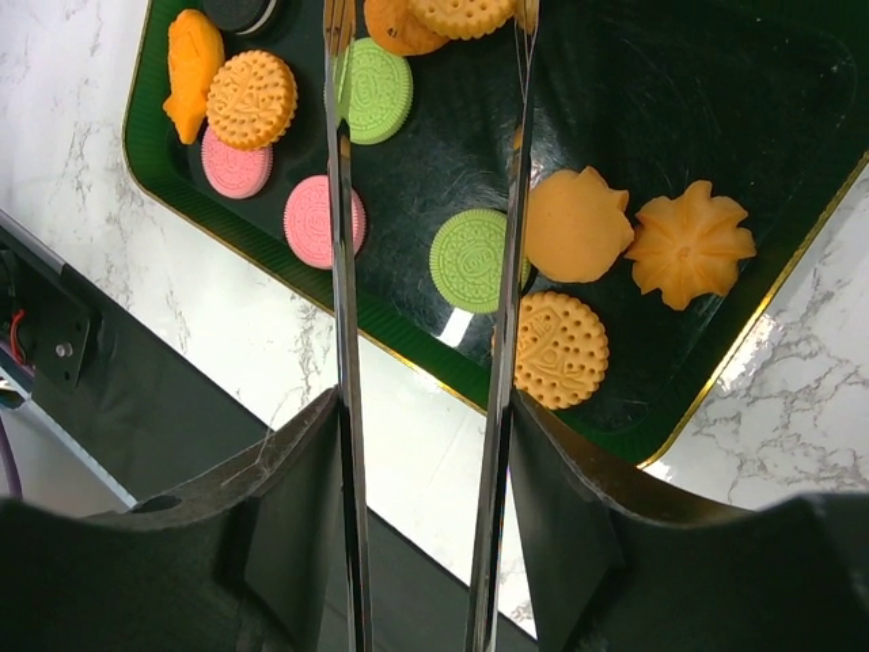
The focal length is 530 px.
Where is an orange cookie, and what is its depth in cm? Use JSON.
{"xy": [251, 95], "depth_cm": 25.3}
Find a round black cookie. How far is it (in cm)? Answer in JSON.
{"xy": [231, 21], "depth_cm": 25.6}
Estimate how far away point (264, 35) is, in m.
0.26
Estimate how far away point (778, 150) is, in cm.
18.0
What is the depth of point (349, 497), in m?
0.13
